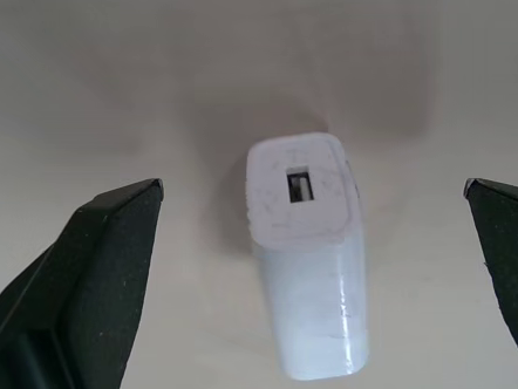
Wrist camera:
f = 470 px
Is the width of the white charger above 3.4 centimetres? -> No
Measure the white charger for me, longest side. (Unit: centimeters) Digits only. -> 5.5
Find the depth of the white charger. (Unit: centimeters) Digits only. -> 8.5
